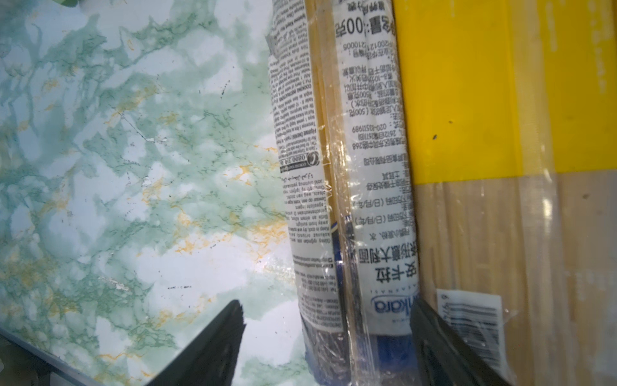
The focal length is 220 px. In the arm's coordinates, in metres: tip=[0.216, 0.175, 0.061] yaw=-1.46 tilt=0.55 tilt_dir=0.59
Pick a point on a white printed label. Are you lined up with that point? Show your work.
White printed label: pixel (470, 311)
Where the gripper would land: (330, 294)
Error right in the picture ≈ 0.063 m
Error up in the picture ≈ 0.001 m
Picture right, in the arm's axes = (cos(yaw), sin(yaw)) = (cos(-1.46), sin(-1.46)) = (0.111, -0.994)
Picture up, in the arm's axes = (-sin(yaw), cos(yaw)) = (0.994, 0.111)
Move = error right × picture right + error up × picture up = 0.063 × (0.111, -0.994) + 0.001 × (0.994, 0.111) = (0.008, -0.063) m
Goal = tip + move = (0.216, 0.175) + (0.008, -0.063) = (0.224, 0.112) m
Length of the move = √(0.008² + (-0.063)²) = 0.064 m
Lined up (within 0.02 m)? 0.064 ≥ 0.02, so no
